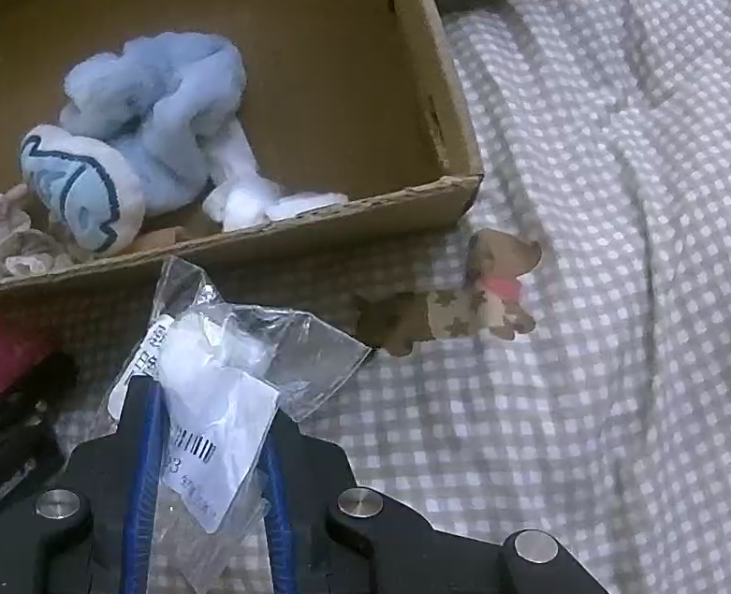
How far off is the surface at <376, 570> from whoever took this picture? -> 2.8 inches.
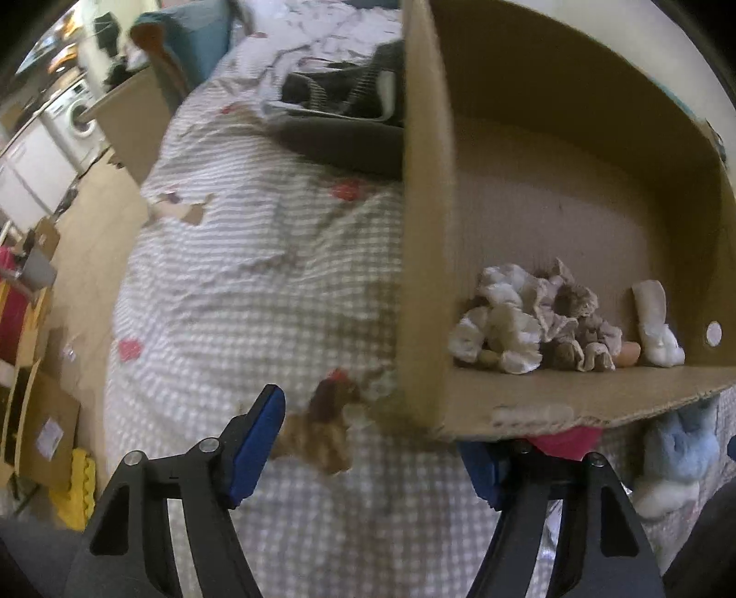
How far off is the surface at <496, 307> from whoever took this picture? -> 5.1 inches.
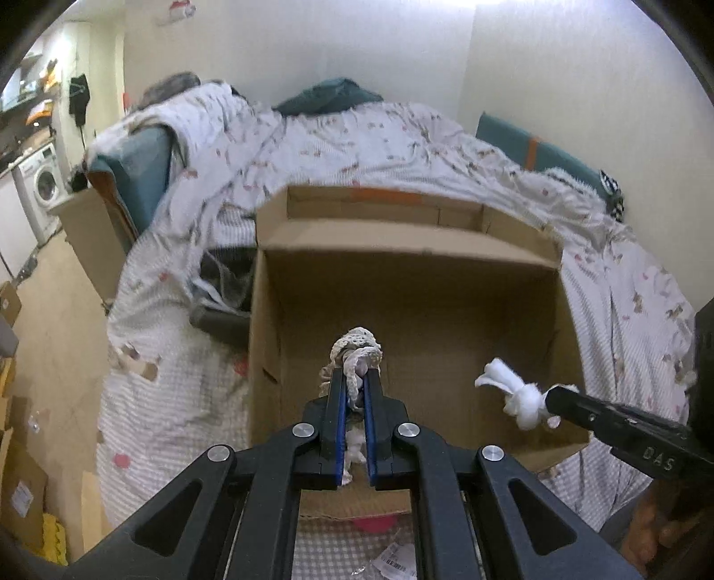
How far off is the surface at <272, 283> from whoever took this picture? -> 8.9 inches.
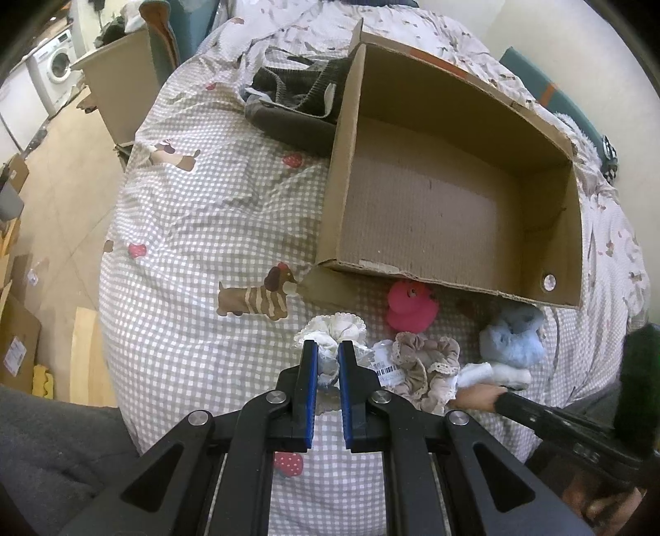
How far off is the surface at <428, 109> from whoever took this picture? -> 8.0 inches.
